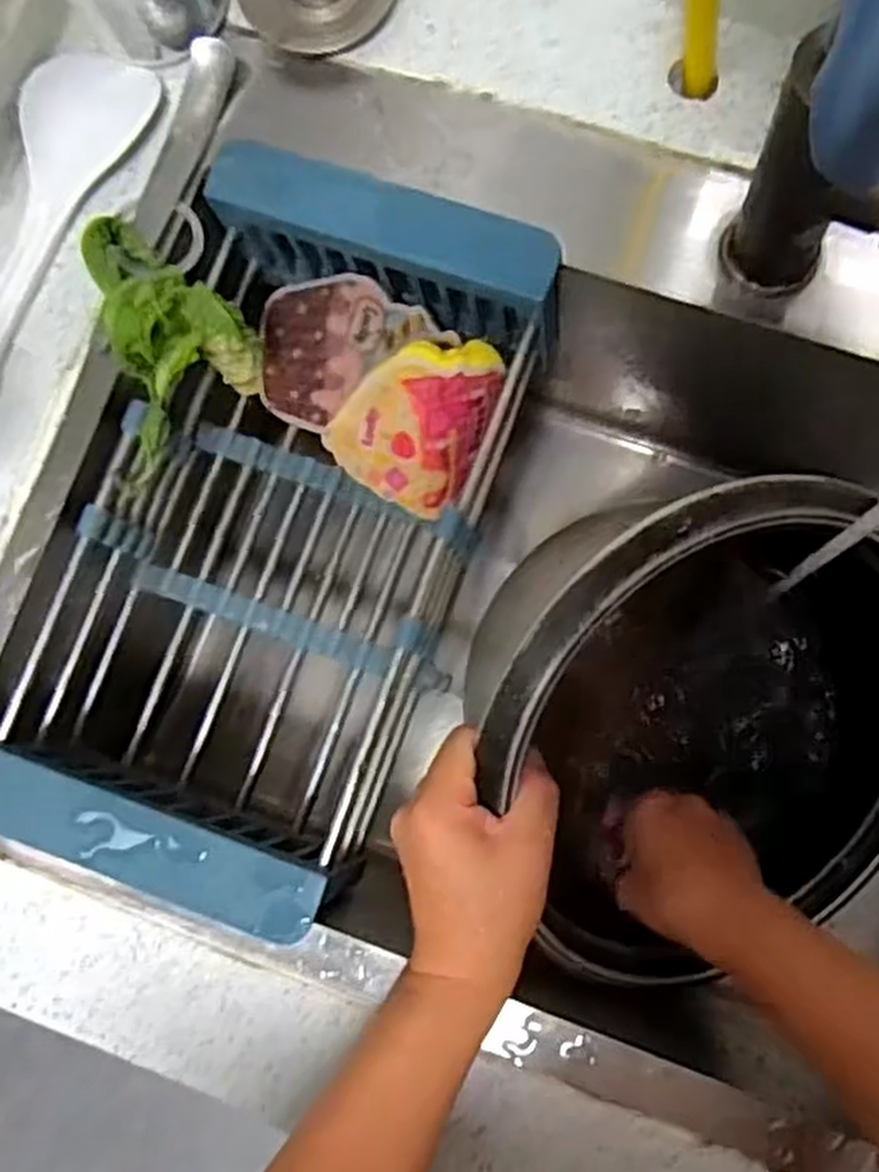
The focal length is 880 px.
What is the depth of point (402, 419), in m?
0.47
